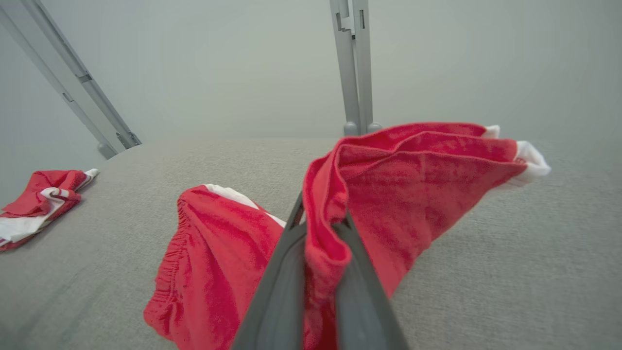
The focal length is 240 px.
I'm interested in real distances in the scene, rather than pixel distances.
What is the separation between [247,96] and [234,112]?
0.088 m

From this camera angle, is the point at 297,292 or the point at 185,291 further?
the point at 185,291

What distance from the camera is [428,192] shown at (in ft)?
0.385

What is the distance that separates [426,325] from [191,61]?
0.833m

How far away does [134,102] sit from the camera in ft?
3.021

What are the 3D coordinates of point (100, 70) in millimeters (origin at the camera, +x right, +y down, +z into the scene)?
(-792, -390, 866)

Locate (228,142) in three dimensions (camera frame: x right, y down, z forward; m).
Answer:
(-0.157, -0.060, 0.452)

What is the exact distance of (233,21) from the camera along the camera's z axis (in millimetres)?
595

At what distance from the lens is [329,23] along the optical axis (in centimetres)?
52.9

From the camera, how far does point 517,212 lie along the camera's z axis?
21.2 centimetres

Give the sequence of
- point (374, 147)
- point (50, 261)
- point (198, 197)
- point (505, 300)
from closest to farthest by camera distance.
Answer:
1. point (374, 147)
2. point (505, 300)
3. point (198, 197)
4. point (50, 261)

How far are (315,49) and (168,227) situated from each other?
0.499 meters

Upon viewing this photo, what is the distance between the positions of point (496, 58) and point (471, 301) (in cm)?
49.6

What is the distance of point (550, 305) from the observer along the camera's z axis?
15.3 centimetres

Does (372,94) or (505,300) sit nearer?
(505,300)

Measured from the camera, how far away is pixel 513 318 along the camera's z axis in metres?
0.153

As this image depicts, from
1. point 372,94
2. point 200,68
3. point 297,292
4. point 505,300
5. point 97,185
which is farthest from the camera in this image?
point 200,68

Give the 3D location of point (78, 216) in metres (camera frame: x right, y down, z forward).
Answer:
(-0.361, 0.065, 0.358)

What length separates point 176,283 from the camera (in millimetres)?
191

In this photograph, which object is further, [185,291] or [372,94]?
[372,94]

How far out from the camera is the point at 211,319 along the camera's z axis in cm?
16.2

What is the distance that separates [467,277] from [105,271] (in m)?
0.356

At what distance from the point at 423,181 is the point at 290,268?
0.079 m
